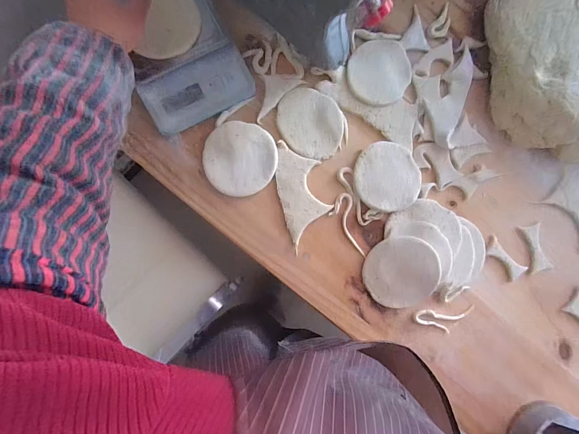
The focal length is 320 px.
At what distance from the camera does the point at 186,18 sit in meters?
0.450

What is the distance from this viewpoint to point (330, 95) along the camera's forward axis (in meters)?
0.505

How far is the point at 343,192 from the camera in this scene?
0.497 m

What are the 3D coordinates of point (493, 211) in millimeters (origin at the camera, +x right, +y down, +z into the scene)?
(332, -9, 522)

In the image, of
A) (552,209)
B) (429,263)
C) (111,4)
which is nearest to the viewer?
(111,4)

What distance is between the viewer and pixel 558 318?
20.29 inches

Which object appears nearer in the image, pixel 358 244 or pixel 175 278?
pixel 358 244

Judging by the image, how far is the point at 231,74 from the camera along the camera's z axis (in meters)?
0.479

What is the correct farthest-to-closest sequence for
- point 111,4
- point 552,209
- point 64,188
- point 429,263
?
point 552,209 > point 429,263 > point 111,4 > point 64,188

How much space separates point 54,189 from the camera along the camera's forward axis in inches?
9.53

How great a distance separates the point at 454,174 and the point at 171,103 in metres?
0.450

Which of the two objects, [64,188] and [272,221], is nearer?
[64,188]

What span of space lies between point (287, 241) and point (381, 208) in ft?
0.499

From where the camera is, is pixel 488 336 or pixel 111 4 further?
pixel 488 336

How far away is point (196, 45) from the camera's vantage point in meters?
0.460

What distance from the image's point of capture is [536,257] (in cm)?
51.2

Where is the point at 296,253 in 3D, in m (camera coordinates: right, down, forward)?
(0.011, 0.056, 0.492)

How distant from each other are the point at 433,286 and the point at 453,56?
37.5 cm

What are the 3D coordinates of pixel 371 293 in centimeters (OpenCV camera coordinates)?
(12.5, 11.8, 48.9)

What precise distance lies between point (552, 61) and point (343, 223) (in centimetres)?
38.6

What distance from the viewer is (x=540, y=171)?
52.8 centimetres

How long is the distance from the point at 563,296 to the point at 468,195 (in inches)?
8.77

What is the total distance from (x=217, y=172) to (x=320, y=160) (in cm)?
15.9
